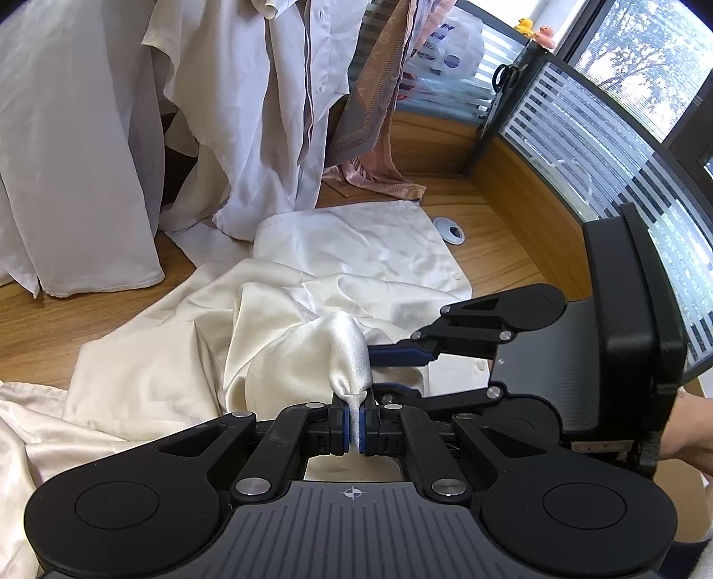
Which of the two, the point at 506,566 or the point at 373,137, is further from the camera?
the point at 373,137

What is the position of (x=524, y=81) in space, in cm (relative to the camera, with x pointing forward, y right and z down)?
(45.7, 32.2, -42.8)

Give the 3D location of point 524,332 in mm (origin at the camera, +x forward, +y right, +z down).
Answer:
(173, 98, 13)

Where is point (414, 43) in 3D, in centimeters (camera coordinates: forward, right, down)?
(34.2, 8.3, -36.0)

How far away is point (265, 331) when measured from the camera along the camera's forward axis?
26.0cm

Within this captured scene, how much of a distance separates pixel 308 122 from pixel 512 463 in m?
0.395

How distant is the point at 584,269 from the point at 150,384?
0.644m

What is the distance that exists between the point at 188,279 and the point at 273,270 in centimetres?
9.1

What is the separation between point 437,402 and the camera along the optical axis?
0.167 metres

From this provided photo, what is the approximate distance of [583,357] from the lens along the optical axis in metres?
0.136

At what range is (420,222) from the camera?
0.516 m

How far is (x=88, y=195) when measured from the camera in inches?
8.80

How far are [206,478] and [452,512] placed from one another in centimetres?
5.0

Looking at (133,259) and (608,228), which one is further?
(133,259)

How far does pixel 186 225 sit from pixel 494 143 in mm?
582

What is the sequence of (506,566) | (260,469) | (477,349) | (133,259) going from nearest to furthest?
1. (506,566)
2. (260,469)
3. (477,349)
4. (133,259)

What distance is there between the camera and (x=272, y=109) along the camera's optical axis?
32.2 cm

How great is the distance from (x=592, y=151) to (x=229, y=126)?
0.554 metres

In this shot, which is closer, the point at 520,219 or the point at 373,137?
the point at 373,137

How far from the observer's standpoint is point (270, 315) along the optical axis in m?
0.265

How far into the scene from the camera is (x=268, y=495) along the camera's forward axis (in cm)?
5.6

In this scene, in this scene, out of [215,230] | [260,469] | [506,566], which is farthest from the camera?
[215,230]

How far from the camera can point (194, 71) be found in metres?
0.214
